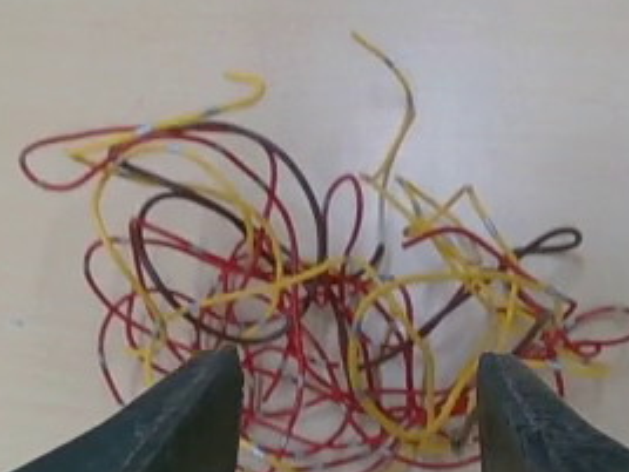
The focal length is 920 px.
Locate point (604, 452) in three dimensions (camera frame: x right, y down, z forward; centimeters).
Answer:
(3.1, 2.3, 9.6)

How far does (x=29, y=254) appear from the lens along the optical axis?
283 millimetres

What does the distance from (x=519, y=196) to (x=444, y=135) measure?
0.029m

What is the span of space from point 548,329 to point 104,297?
0.128 metres

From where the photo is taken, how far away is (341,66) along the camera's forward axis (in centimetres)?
27.9

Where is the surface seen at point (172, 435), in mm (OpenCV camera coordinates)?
(-16, 23, 108)

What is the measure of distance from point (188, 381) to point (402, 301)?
0.134 metres

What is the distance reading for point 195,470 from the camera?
0.395ft

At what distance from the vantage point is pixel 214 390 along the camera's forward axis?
133mm

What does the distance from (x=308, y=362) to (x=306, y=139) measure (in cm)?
6.7

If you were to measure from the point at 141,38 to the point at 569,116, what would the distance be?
0.441 ft

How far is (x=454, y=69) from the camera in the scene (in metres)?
0.272

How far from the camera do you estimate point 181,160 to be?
281 millimetres

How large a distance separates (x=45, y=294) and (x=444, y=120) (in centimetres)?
12.8

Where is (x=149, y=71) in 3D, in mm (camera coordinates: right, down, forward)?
(-51, -51, 292)

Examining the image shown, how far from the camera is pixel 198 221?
0.275m

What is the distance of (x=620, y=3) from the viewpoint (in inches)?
10.53

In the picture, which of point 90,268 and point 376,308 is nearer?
point 376,308

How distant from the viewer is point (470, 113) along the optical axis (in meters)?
0.267
